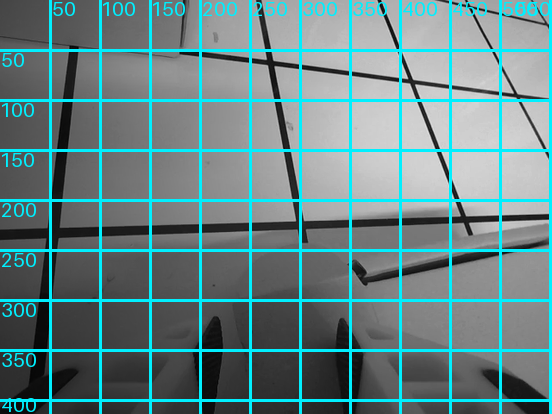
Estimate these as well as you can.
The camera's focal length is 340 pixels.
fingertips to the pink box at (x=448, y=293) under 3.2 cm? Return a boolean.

False

